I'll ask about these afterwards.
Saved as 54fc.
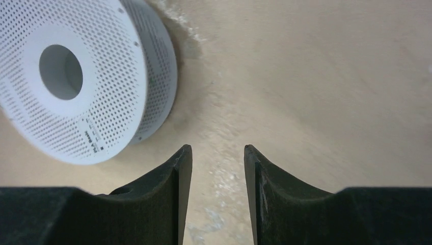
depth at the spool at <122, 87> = 22 cm
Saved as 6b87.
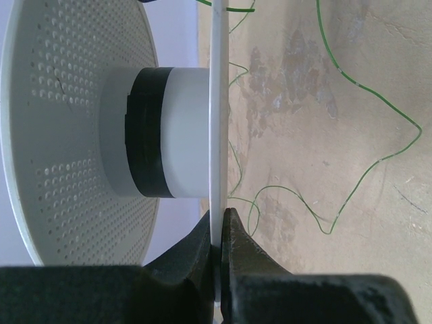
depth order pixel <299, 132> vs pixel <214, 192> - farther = pixel <299, 132>
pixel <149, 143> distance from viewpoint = 14 cm
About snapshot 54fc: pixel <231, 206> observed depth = 28 cm
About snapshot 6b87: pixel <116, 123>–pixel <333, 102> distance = 24 cm
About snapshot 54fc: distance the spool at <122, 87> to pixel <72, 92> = 7 cm
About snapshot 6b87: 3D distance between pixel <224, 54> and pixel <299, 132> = 28 cm
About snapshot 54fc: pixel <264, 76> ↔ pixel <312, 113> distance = 7 cm
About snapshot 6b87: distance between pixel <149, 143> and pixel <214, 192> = 6 cm
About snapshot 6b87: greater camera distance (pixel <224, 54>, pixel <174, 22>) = pixel <174, 22>
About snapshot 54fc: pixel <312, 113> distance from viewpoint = 24 cm
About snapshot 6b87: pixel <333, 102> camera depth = 30 cm
